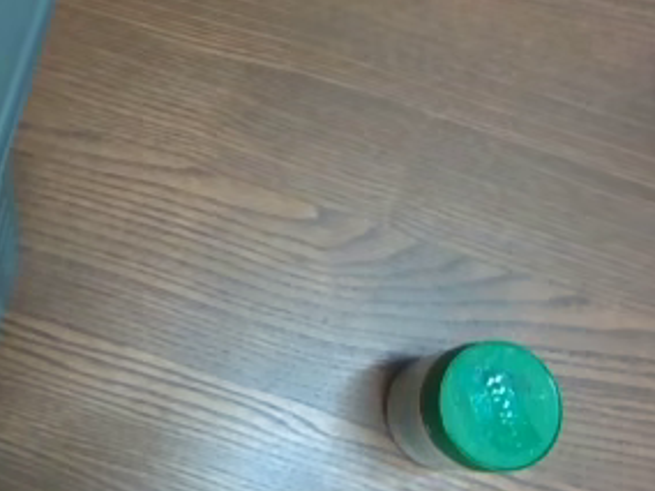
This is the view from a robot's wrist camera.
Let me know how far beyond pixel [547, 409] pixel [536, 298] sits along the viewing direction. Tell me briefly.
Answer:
Along the optical axis, pixel [536, 298] is offset behind pixel [547, 409] by 4.3 inches.
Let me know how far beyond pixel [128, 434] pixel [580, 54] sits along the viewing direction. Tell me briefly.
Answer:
Along the optical axis, pixel [580, 54] is offset behind pixel [128, 434] by 5.6 inches.
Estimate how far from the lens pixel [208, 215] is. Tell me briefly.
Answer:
The camera is separated from pixel [208, 215] by 18.4 inches.
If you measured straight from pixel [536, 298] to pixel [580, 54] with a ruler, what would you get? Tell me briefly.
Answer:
The vector from pixel [536, 298] to pixel [580, 54] has a length of 7.3 inches.
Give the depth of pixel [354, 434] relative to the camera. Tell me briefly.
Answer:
Seen from the camera, pixel [354, 434] lies at a depth of 17.9 inches.
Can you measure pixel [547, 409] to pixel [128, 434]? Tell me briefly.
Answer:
Measured point to point, pixel [547, 409] and pixel [128, 434] are 9.0 inches apart.
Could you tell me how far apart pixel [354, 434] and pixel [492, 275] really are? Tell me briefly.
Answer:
Measured point to point, pixel [354, 434] and pixel [492, 275] are 5.5 inches apart.
